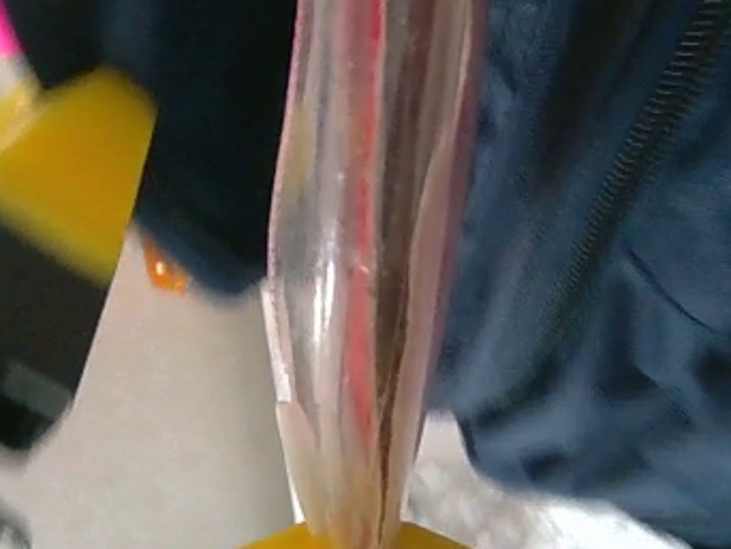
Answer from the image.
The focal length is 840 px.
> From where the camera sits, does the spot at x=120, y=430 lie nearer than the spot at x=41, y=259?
No
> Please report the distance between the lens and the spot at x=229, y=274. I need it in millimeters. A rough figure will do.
208 millimetres
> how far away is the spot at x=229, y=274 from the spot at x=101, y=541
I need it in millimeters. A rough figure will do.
676 millimetres
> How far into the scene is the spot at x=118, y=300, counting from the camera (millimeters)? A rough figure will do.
833 millimetres
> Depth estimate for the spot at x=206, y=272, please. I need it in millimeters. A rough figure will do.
208 millimetres
